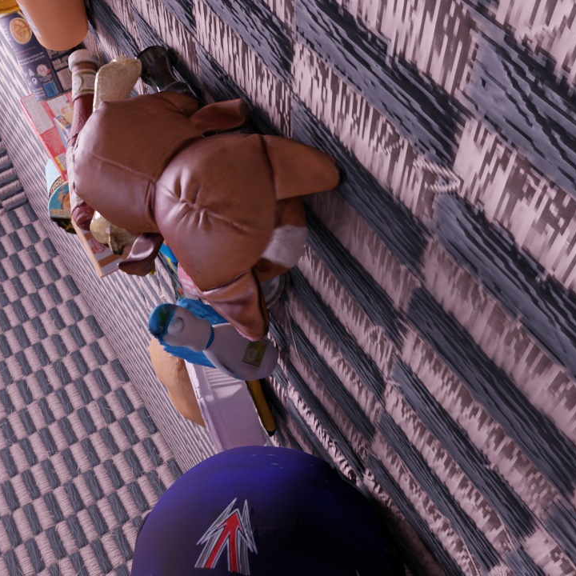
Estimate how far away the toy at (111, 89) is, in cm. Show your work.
Edge pixels: (121, 57), (113, 253)
True span ≈ 16.1 cm
Span in pixels = √((121 - 113)² + (253 - 57)²) = 196 px
Focal length ≈ 730 px
Distance = focal length · true span / span in pixels = 730 · 16.1 / 196 = 60.0 cm
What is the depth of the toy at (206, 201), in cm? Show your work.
Edge pixels: (104, 104), (260, 338)
True span ≈ 19.0 cm
Span in pixels = √((260 - 104)² + (338 - 104)²) = 281 px
Distance = focal length · true span / span in pixels = 730 · 19.0 / 281 = 49.4 cm
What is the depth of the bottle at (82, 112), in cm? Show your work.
Edge pixels: (84, 48), (79, 228)
True span ≈ 19.8 cm
Span in pixels = √((84 - 79)² + (228 - 48)²) = 180 px
Distance = focal length · true span / span in pixels = 730 · 19.8 / 180 = 80.3 cm
